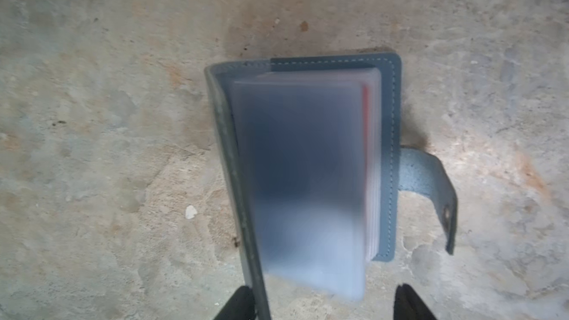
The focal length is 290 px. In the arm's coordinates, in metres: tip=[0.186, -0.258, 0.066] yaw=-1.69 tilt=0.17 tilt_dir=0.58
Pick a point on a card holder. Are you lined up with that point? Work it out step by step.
Card holder: at (389, 110)
Going straight down, the gripper lands at: (327, 238)
Offset right in the picture ≈ 0.026 m
Offset up in the picture ≈ 0.044 m
Picture right, in the arm's axes = (cos(yaw), sin(yaw)) = (cos(-1.69), sin(-1.69)) = (-0.119, -0.993)
Picture up, in the arm's axes = (-sin(yaw), cos(yaw)) = (0.993, -0.119)
Move = offset right · picture right + offset up · picture up = 0.026 · (-0.119, -0.993) + 0.044 · (0.993, -0.119) = (0.041, -0.031) m
Goal = tip + move = (0.186, -0.258) + (0.041, -0.031) = (0.227, -0.289) m
Length of the move = √(0.041² + (-0.031)²) = 0.051 m
Lined up (within 0.02 m)? 0.051 ≥ 0.02, so no
